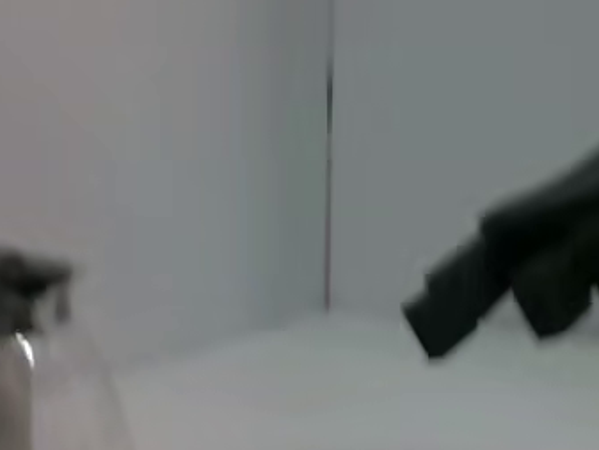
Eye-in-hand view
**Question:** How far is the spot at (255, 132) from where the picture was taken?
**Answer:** 806mm

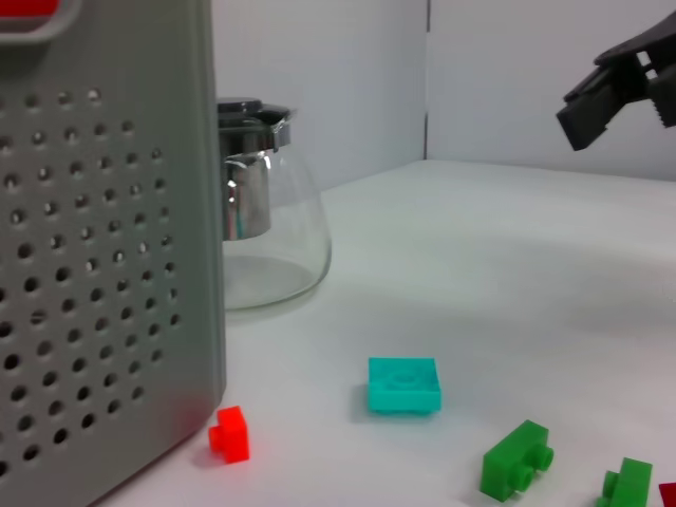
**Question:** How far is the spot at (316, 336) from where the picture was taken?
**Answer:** 362mm

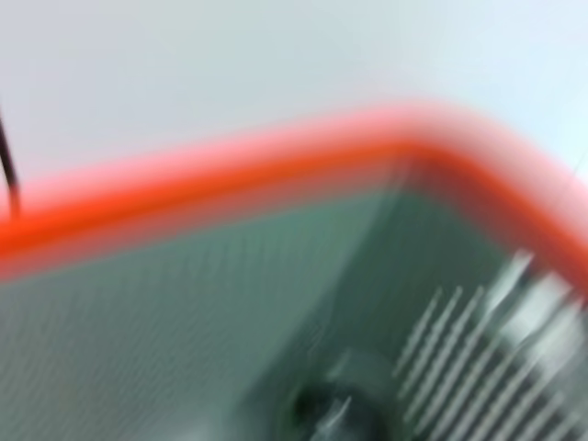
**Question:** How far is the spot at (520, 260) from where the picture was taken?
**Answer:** 275mm

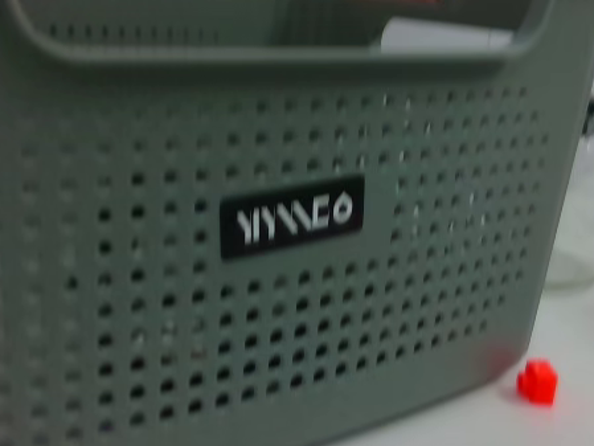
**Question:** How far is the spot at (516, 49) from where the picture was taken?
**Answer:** 299mm

